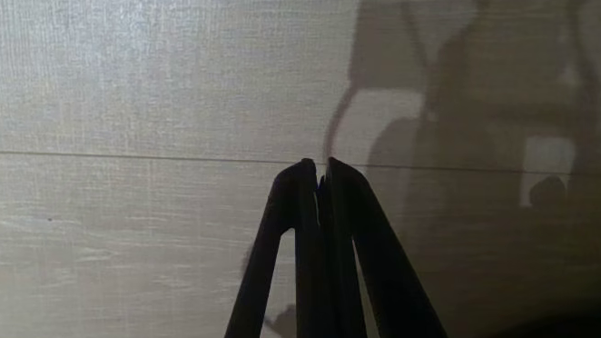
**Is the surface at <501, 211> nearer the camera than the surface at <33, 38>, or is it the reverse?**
The surface at <33, 38>.

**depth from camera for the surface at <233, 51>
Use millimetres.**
413 mm.

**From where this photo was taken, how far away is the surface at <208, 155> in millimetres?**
438 mm.

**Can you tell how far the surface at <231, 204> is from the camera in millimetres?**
452 mm.

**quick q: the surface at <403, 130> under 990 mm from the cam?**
Yes.

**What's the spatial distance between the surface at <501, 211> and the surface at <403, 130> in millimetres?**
103 mm.

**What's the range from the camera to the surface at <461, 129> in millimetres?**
441 mm.

